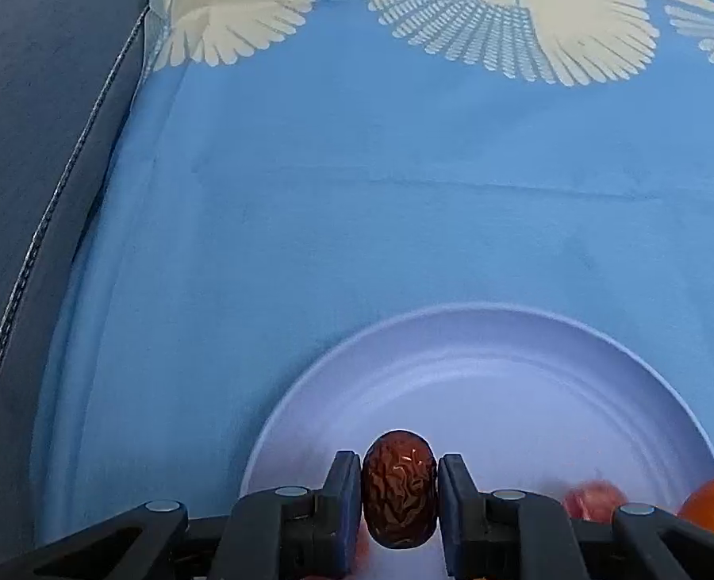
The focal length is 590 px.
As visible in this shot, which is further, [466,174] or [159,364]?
[466,174]

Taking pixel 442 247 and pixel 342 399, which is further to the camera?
pixel 442 247

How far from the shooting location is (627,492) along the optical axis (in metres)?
0.220

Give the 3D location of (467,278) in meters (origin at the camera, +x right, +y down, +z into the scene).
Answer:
(0.056, -0.006, 0.297)

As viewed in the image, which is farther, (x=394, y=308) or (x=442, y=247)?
(x=442, y=247)

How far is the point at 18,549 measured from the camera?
0.626ft

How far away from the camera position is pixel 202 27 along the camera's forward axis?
0.429 meters

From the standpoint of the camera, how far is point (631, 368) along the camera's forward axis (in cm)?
23.8

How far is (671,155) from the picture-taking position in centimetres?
36.2

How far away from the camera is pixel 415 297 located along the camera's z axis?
28.9cm

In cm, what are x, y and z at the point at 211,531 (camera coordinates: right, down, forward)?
(-2.6, 4.1, 9.4)

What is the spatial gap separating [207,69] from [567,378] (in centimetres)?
32.0

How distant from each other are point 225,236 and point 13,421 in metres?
0.144

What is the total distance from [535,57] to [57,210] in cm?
35.2

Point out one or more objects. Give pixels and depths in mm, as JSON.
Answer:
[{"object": "wrinkled red date", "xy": [398, 498], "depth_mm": 132}, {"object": "blue cloth", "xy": [420, 223], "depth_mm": 319}, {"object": "pale blue plate", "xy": [500, 366], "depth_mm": 252}]

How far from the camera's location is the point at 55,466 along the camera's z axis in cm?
21.7

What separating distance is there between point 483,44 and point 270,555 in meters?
0.427

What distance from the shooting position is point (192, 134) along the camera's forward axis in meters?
0.352
